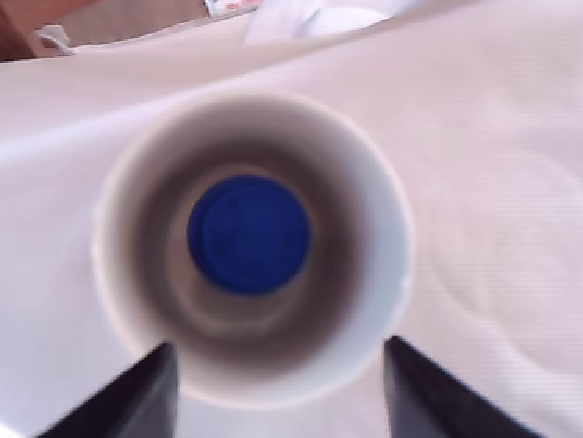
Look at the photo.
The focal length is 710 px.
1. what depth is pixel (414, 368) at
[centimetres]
11.7cm
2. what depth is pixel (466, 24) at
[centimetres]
28.7cm
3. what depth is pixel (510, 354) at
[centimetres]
28.5cm
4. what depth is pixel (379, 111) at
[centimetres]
27.8cm
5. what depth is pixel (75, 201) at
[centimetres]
25.6cm
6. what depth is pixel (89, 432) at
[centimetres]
9.5cm
